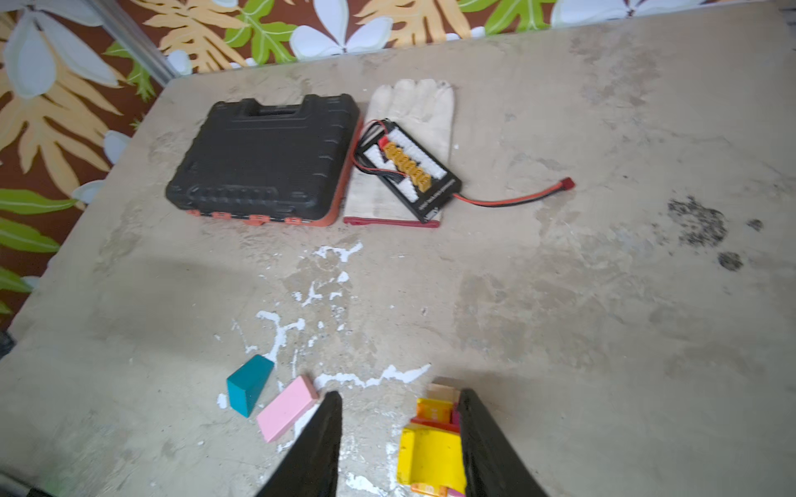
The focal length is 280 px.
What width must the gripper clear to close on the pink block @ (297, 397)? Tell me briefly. Close to 3.2cm.
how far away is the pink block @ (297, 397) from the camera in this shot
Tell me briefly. Roughly 29.5cm.
